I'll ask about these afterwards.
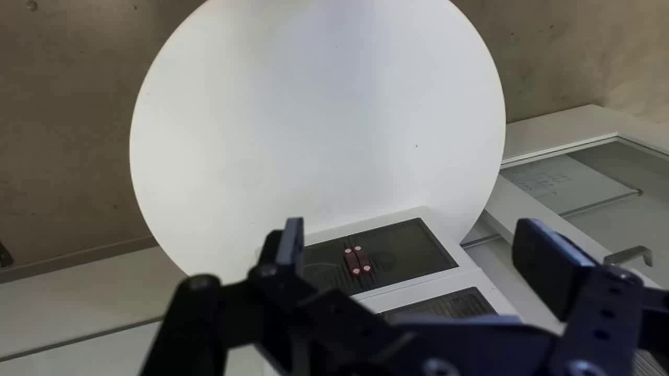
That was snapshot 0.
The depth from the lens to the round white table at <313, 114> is 87.6 centimeters.
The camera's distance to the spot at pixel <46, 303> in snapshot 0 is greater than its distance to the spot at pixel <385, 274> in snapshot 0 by 66.9 centimeters.
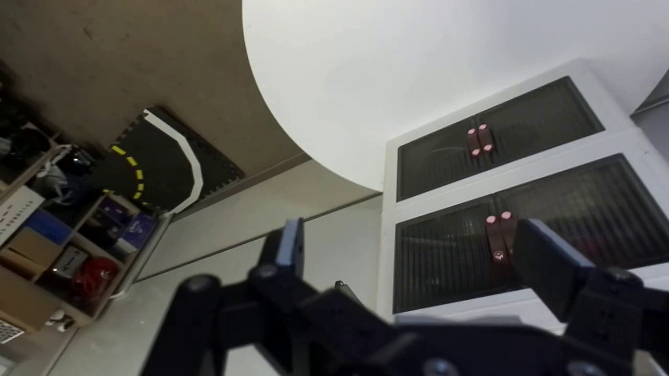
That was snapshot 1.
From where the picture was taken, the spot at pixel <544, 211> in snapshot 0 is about 121.7 centimeters away.
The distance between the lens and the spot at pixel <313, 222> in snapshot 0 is 101.3 centimeters.
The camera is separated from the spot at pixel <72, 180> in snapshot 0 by 159.1 centimeters.
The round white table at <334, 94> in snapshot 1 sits 99.5 centimeters from the camera.
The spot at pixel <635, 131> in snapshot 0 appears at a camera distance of 185.0 centimeters.
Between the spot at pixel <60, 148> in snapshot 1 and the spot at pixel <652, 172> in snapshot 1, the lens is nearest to the spot at pixel <652, 172> in snapshot 1.
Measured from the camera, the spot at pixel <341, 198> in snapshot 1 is 163.2 centimeters away.
